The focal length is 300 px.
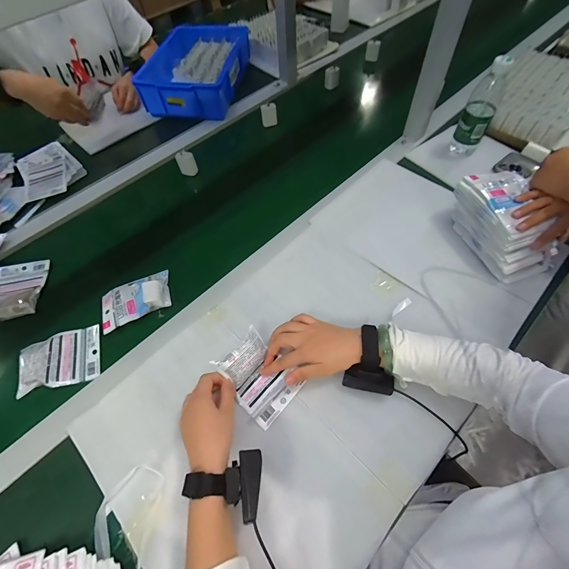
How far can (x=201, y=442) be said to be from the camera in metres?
0.369

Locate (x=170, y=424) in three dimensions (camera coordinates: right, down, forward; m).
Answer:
(-0.171, 0.211, 0.452)

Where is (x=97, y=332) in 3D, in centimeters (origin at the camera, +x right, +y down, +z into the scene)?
(-34.1, 8.7, 54.5)

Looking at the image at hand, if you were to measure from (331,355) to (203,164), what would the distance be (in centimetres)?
62.2

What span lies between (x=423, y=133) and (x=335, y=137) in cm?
37.7

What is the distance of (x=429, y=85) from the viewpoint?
66.2 centimetres

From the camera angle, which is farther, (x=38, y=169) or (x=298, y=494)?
(x=38, y=169)

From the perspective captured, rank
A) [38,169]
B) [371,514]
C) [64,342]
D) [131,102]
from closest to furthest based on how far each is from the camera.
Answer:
[371,514], [64,342], [38,169], [131,102]

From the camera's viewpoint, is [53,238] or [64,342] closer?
[64,342]

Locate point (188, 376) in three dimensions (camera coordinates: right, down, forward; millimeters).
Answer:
(-155, 148, 484)

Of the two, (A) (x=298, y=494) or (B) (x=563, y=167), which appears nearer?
(A) (x=298, y=494)

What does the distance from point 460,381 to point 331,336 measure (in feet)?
0.571

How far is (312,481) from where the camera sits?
405 millimetres

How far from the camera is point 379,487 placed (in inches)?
15.52

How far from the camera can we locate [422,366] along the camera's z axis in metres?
0.402

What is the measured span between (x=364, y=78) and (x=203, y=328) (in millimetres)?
993

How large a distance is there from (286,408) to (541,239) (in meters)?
0.489

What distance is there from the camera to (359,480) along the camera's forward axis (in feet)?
1.316

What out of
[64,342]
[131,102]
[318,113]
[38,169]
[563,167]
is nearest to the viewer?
[563,167]

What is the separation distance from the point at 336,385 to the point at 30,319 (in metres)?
0.577

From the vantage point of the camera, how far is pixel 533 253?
1.675ft

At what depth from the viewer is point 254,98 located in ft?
2.945

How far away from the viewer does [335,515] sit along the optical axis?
0.387 metres
